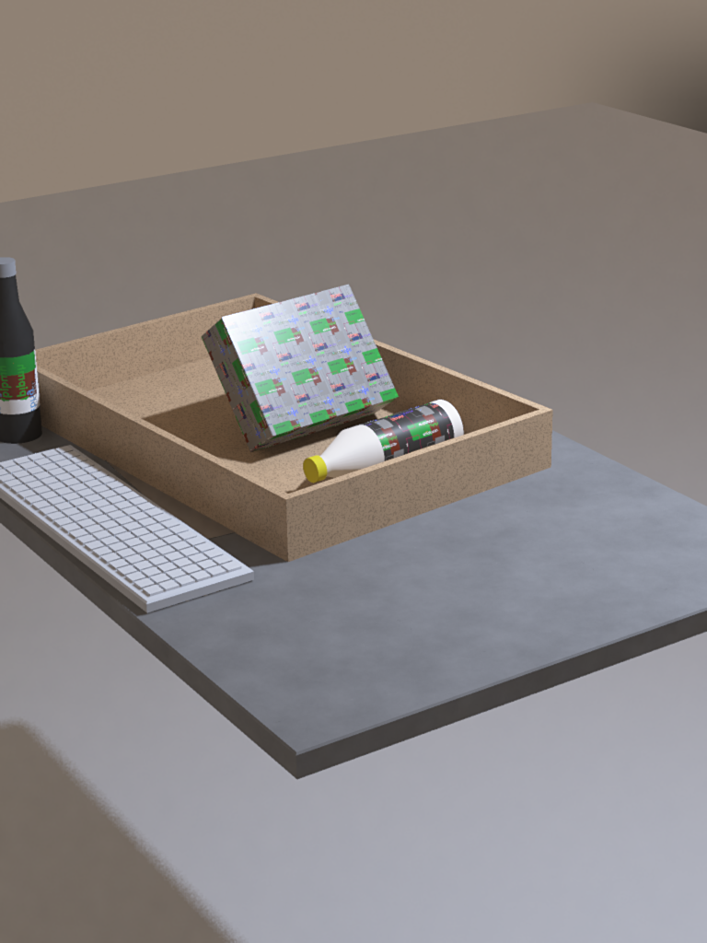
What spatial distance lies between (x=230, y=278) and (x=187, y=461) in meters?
4.018

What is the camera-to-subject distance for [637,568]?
2044 mm

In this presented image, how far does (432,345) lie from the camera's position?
5.527 metres

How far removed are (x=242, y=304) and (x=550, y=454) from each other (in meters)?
0.592

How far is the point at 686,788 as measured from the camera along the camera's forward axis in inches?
132.49

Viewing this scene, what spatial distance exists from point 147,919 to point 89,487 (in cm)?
107.4

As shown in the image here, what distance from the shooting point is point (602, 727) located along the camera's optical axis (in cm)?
356.2

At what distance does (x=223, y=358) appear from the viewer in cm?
234.2

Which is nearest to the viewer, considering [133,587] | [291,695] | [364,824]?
[291,695]

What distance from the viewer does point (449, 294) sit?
5967 millimetres

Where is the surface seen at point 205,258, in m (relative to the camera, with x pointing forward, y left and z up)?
(6.361, 0.496, 0.715)

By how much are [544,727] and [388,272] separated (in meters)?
2.871

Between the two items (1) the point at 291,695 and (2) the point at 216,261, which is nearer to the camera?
(1) the point at 291,695

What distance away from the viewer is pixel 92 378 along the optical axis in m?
2.554

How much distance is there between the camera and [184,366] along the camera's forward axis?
263.9 centimetres

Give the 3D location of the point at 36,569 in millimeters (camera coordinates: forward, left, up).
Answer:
(4213, 704, -218)

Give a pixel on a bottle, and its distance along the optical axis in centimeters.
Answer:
(385, 440), 223.7 centimeters

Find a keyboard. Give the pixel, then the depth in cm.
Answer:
(117,529), 211.5 cm
